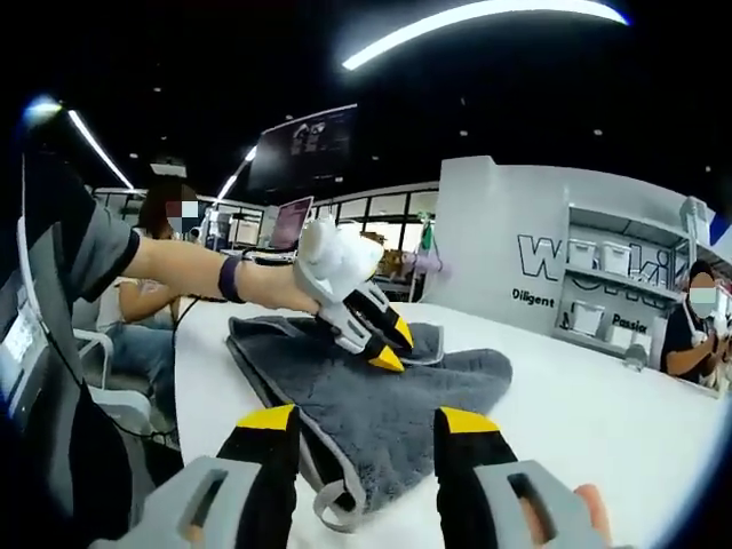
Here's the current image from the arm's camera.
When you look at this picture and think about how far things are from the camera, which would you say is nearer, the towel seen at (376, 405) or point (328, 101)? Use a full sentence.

Checking the towel seen at (376, 405) against point (328, 101), the one with less depth is the towel seen at (376, 405).

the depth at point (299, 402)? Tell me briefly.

The camera depth at point (299, 402) is 19 centimeters.

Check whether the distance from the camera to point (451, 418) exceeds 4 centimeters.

Yes

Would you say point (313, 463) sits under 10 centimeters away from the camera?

No

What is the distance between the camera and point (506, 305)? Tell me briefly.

Point (506, 305) is at a depth of 262 centimeters.

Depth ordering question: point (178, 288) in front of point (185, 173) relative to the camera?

Yes

